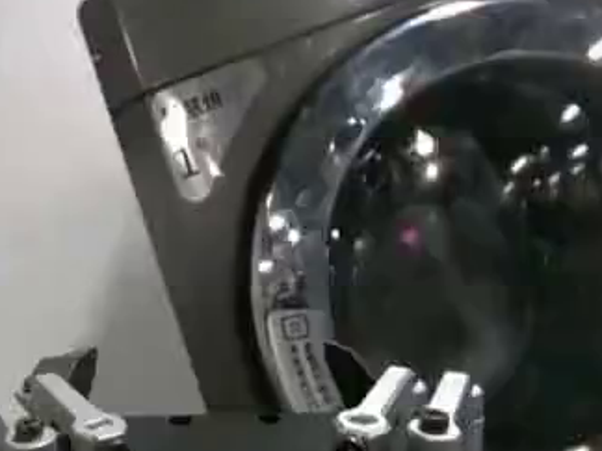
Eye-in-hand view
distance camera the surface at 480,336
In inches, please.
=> About 26.5 inches.
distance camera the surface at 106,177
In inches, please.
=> About 54.3 inches.
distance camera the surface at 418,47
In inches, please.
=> About 24.8 inches.
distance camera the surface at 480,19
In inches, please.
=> About 25.3 inches.
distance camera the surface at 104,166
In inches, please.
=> About 54.4 inches.
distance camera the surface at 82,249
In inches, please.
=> About 53.3 inches.
